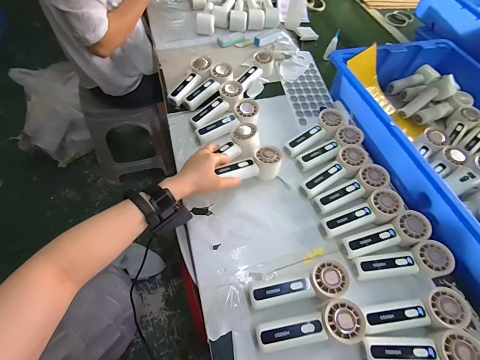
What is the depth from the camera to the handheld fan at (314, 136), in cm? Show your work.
Opposite edges: (291, 157), (340, 111)
True size across the view ~ 15.3 cm
Apparent size = sqrt((340 - 291)**2 + (157 - 111)**2) = 67 px
Focal length ~ 250 px
Depth = focal length * true size / apparent size = 250 * 15.3 / 67 = 57.1 cm
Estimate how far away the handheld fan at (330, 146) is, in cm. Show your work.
Opposite edges: (296, 162), (362, 132)
True size across the view ~ 15.9 cm
Apparent size = sqrt((362 - 296)**2 + (162 - 132)**2) = 72 px
Depth = focal length * true size / apparent size = 250 * 15.9 / 72 = 55.2 cm
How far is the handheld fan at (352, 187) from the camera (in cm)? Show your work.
Opposite edges: (317, 208), (386, 170)
True size across the view ~ 15.5 cm
Apparent size = sqrt((386 - 317)**2 + (208 - 170)**2) = 79 px
Depth = focal length * true size / apparent size = 250 * 15.5 / 79 = 49.1 cm
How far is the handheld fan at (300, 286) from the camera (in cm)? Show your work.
Opposite edges: (249, 292), (349, 275)
True size across the view ~ 16.1 cm
Apparent size = sqrt((349 - 249)**2 + (292 - 275)**2) = 101 px
Depth = focal length * true size / apparent size = 250 * 16.1 / 101 = 39.9 cm
